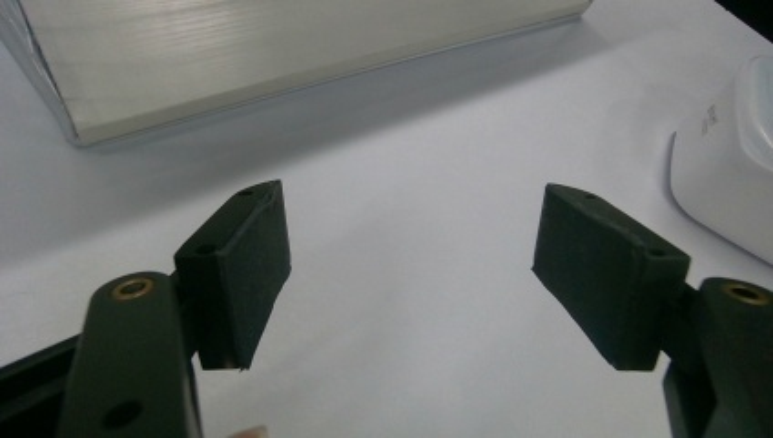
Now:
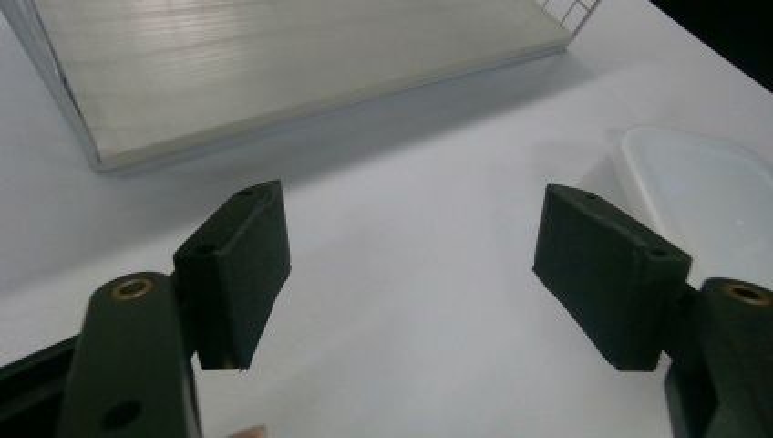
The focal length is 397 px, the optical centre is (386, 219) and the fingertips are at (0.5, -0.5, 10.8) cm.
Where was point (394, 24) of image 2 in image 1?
out of view
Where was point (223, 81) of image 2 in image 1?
[212, 48]
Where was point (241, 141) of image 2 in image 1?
[233, 113]
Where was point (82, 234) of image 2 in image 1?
[61, 213]
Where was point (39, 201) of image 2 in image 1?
[11, 178]
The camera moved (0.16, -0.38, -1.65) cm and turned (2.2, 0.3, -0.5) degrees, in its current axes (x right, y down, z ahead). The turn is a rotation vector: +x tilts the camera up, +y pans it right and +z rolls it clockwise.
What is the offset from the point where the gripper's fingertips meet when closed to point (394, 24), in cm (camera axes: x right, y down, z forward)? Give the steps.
In image 1: out of view, so can't triangulate
Estimated depth ≈ 31.8 cm
Right of the camera = (x - centre x) · depth / focal length = (394 - 386) · 31.8 / 397 = 0.6 cm
Down from the camera = (y - centre y) · depth / focal length = (24 - 219) · 31.8 / 397 = -15.6 cm
From the fingertips = (right, down, depth) - fingertips = (0.6, -15.6, 31.8) - (0.5, -0.5, 10.8) = (0.1, -15.1, 21.0) cm
Between the fingers? no
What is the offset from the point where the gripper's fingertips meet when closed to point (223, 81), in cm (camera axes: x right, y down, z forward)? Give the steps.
In image 1: (212, 48)
Lens distortion: small
Corrected for the turn = (212, 48) rotated by (-2.2, -0.3, 0.5) degrees = (214, 64)
Parallax in y = 64 - 81 = -17 px
Pixels from centre = 64 - 219 = -155 px
Depth = (focal length · move down - pixels from centre · move ahead) / parallax = (397 · (-0.38) - (-155) · (-1.65)) / (-17) = (-150.86 - 255.75) / (-17) = -406.61 / (-17) = 23.9 cm
Right of the camera = (x - centre x) · depth / focal length = (223 - 386) · 23.9 / 397 = -9.8 cm
Down from the camera = (y - centre y) · depth / focal length = (81 - 219) · 23.9 / 397 = -8.3 cm
From the fingertips = (right, down, depth) - fingertips = (-9.8, -8.3, 23.9) - (0.5, -0.5, 10.8) = (-10.3, -7.8, 13.1) cm
Between the fingers? no
